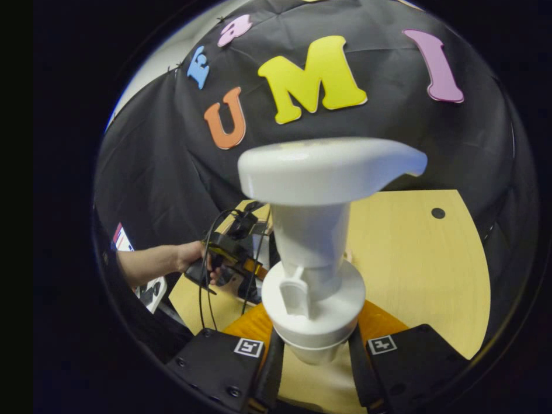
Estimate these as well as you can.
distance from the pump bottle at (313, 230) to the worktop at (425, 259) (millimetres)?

Around 514 millimetres, point to point.

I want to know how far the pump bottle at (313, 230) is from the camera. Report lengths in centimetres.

The depth is 5.3 centimetres.

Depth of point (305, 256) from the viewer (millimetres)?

Roughly 59 millimetres.

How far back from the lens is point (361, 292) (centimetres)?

It's roughly 7.3 centimetres from the lens.

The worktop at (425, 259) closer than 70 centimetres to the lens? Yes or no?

Yes.

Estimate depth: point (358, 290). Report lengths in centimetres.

Roughly 7.4 centimetres from the viewpoint.

